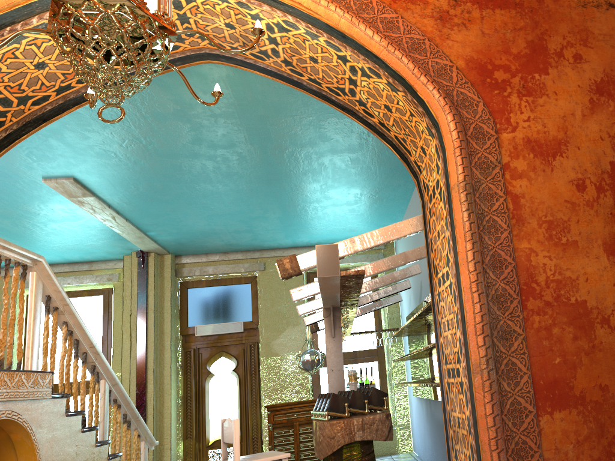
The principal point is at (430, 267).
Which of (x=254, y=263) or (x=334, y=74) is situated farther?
(x=254, y=263)

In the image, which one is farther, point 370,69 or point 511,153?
point 370,69

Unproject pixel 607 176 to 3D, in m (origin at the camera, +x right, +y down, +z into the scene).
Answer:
(1.22, -0.63, 3.56)

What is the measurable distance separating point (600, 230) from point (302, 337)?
818 cm

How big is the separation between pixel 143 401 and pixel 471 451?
810 centimetres

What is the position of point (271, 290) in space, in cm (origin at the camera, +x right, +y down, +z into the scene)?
(-330, 48, 1060)

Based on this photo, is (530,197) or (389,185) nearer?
(530,197)

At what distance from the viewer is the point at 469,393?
3251mm

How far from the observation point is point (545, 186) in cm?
346

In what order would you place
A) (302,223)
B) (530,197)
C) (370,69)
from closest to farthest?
(530,197) < (370,69) < (302,223)

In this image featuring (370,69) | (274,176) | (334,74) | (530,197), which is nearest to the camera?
(530,197)

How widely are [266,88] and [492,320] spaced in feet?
11.3

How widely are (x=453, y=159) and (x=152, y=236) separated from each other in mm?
7585

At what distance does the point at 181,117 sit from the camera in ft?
17.6

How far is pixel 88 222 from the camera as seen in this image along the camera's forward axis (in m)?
8.01

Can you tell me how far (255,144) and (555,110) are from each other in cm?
395

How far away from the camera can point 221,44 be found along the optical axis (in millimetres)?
4195

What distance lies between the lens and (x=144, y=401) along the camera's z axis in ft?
30.2

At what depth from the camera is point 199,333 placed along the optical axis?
1025 centimetres

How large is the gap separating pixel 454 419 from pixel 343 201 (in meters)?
5.45

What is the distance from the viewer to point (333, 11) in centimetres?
340

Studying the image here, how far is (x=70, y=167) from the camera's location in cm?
614

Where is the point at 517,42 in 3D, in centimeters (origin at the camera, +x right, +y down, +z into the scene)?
(59, -161, 367)
